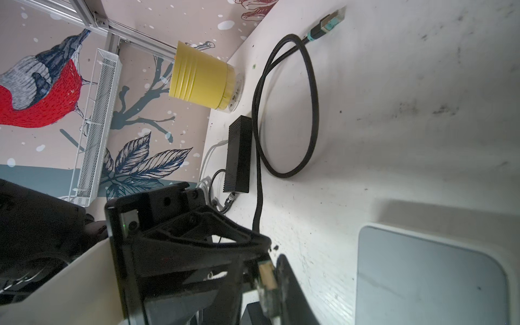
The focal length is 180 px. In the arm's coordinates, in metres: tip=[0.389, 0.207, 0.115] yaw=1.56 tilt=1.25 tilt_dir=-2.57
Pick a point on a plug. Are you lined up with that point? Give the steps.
Plug: at (334, 18)
Spot straight below the gripper: (261, 264)
Gap right in the picture ≈ 0.036 m
Gap up in the picture ≈ 0.224 m
Picture right, in the arm's axes = (cos(yaw), sin(yaw)) = (cos(1.56), sin(1.56)) = (0.011, 1.000)
Picture up, in the arm's axes = (-sin(yaw), cos(yaw)) = (-1.000, 0.011)
Move = gap right × picture right + gap up × picture up = 0.036 × (0.011, 1.000) + 0.224 × (-1.000, 0.011) = (-0.224, 0.038) m
Target = tip + move = (0.389, 0.207) + (-0.224, 0.038) = (0.165, 0.245) m
Length of the move = √((-0.224)² + 0.038²) = 0.227 m
Lined up (within 0.02 m)? 0.227 ≥ 0.02, so no
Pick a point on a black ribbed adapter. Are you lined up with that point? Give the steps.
Black ribbed adapter: at (241, 127)
Spot straight below the gripper: (261, 264)
Gap right in the picture ≈ -0.175 m
Gap up in the picture ≈ 0.211 m
Picture right, in the arm's axes = (cos(yaw), sin(yaw)) = (cos(1.56), sin(1.56)) = (0.011, 1.000)
Picture up, in the arm's axes = (-sin(yaw), cos(yaw)) = (-1.000, 0.011)
Move = gap right × picture right + gap up × picture up = -0.175 × (0.011, 1.000) + 0.211 × (-1.000, 0.011) = (-0.213, -0.173) m
Target = tip + move = (0.389, 0.207) + (-0.213, -0.173) = (0.176, 0.034) m
Length of the move = √((-0.213)² + (-0.173)²) = 0.274 m
Lined up (within 0.02 m)? 0.274 ≥ 0.02, so no
